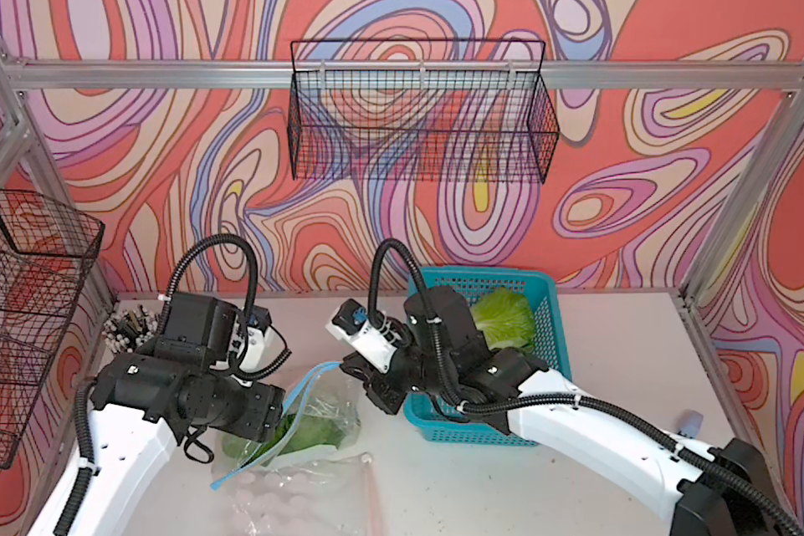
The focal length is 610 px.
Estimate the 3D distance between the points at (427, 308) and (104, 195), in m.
0.730
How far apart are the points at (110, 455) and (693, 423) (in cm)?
89.6
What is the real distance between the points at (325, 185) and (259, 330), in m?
0.477
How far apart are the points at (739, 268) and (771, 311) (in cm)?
12.2
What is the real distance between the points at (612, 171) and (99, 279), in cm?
97.7
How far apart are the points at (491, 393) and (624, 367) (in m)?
0.613
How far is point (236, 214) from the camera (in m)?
1.122
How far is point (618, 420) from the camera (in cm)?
54.9
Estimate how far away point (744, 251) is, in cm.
110.8
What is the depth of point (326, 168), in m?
1.058
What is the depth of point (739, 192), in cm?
107.6
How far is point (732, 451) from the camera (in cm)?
50.2
